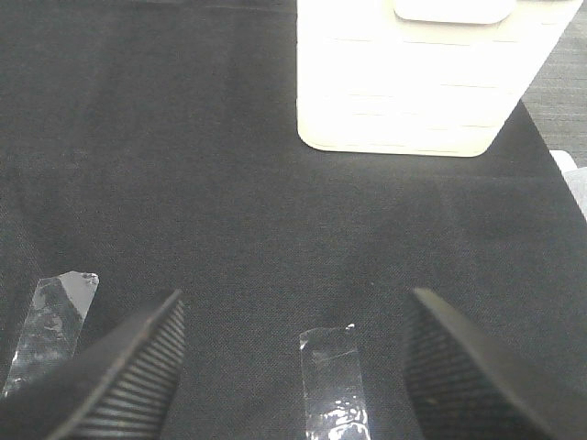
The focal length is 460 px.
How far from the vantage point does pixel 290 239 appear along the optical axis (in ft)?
1.36

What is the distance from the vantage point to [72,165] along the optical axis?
46.0 centimetres

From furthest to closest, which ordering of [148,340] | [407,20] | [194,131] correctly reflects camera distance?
[194,131]
[407,20]
[148,340]

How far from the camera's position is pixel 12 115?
50.1 cm

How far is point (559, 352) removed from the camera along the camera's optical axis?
1.182 ft

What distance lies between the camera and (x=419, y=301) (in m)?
0.11

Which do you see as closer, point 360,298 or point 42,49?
point 360,298

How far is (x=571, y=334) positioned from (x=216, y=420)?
28.3 cm

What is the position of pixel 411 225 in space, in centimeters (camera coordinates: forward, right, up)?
(43.0, 11.0, -2.0)

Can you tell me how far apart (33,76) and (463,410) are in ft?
1.96

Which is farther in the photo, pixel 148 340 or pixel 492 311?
pixel 492 311

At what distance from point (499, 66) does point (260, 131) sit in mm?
240

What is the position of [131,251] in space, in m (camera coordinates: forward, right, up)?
(0.400, -0.141, -0.041)

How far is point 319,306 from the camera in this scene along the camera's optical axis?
37.5 centimetres

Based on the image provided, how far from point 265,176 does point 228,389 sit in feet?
0.68

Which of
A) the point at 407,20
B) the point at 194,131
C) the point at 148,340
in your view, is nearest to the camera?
the point at 148,340

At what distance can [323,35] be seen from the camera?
0.37 m

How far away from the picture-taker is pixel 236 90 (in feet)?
1.78

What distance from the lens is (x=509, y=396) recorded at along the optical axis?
0.08 m

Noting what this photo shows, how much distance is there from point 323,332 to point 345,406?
5.6 cm

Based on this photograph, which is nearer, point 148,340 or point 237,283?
point 148,340

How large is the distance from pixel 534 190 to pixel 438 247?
13.1cm

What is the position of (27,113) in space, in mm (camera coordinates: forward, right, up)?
(504, -289, 99)
